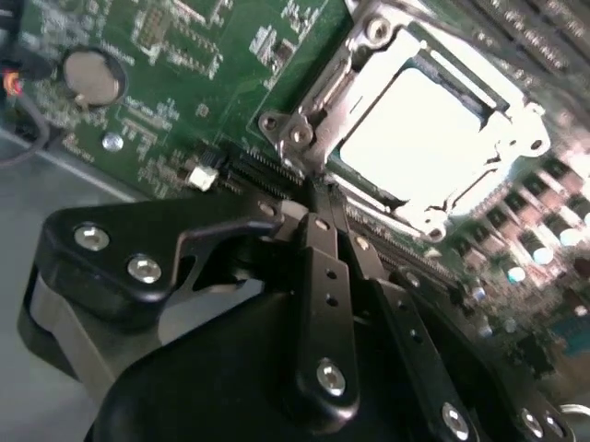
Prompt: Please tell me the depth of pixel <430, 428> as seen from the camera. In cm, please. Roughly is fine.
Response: 6 centimeters

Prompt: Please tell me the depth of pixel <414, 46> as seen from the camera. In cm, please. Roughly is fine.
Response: 13 centimeters

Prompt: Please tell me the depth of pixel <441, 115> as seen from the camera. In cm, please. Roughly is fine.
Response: 14 centimeters

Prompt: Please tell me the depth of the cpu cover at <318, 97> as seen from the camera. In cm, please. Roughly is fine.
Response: 14 centimeters

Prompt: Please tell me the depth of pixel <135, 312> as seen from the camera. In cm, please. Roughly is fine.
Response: 7 centimeters

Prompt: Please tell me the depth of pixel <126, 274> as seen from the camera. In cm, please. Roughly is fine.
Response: 7 centimeters

